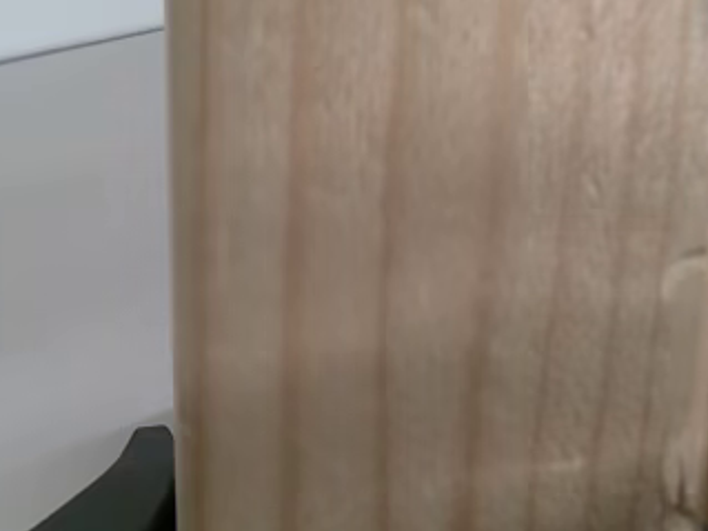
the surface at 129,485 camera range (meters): 0.085
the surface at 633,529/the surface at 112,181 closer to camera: surface at 633,529
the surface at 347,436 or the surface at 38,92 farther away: surface at 38,92
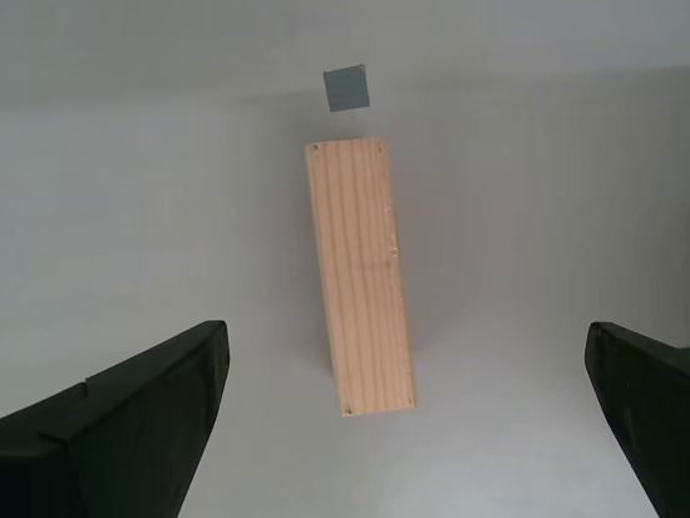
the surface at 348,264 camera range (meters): 0.223
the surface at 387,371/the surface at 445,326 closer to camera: surface at 387,371
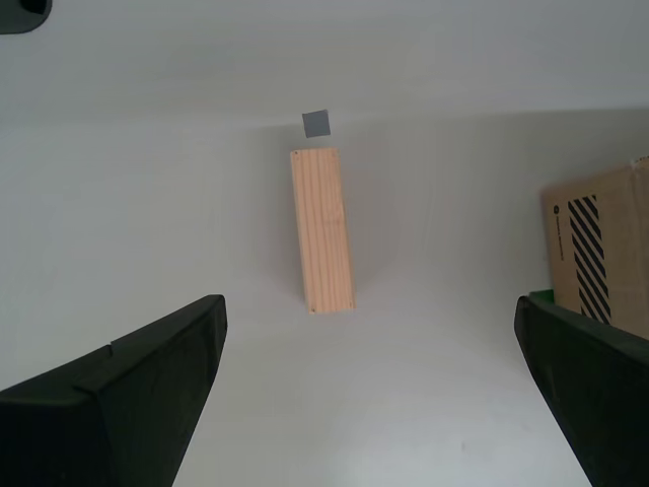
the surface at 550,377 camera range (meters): 0.093
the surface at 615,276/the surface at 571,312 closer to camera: surface at 571,312
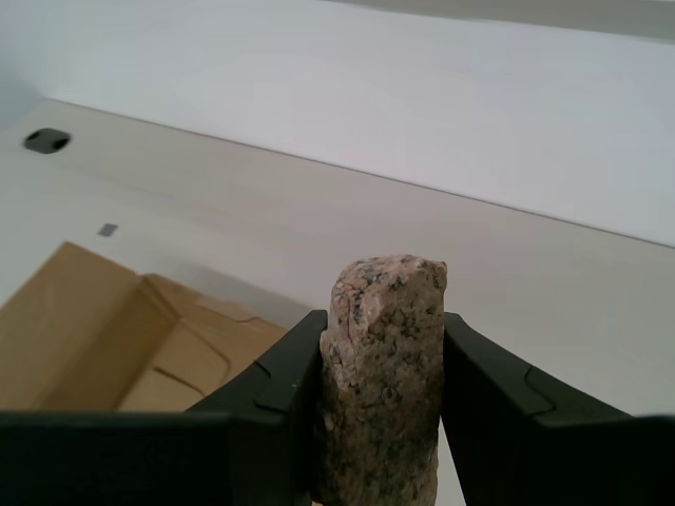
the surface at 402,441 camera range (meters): 0.081
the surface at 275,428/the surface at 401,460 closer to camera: surface at 275,428
